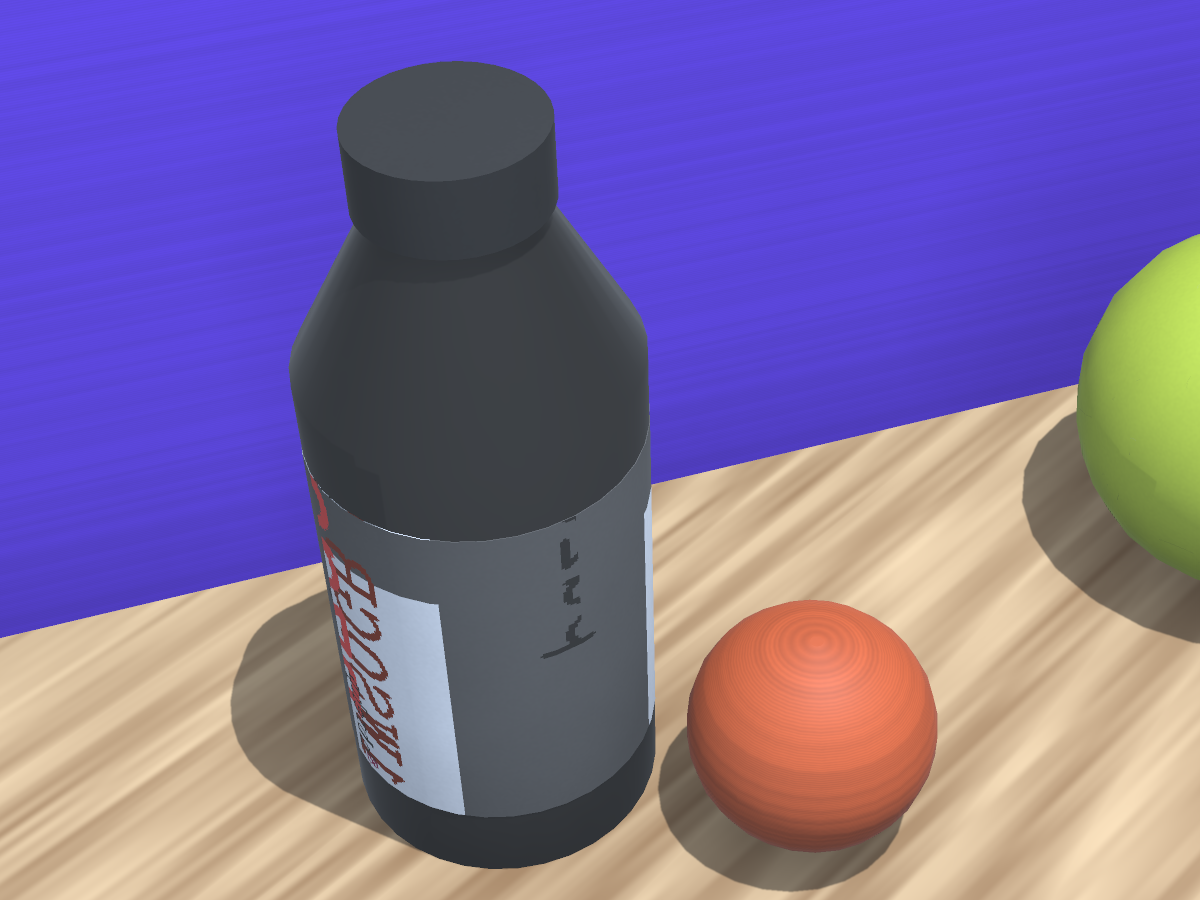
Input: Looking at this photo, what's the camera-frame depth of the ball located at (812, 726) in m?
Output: 0.314 m
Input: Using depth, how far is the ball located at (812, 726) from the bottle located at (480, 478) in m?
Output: 0.075 m
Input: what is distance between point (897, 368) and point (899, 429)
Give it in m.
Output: 0.017 m
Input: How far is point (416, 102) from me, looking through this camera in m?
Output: 0.272 m
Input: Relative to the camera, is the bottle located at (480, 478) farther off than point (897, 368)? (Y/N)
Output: N
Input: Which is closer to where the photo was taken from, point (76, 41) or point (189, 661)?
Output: point (76, 41)
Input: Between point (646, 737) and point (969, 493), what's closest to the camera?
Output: point (646, 737)
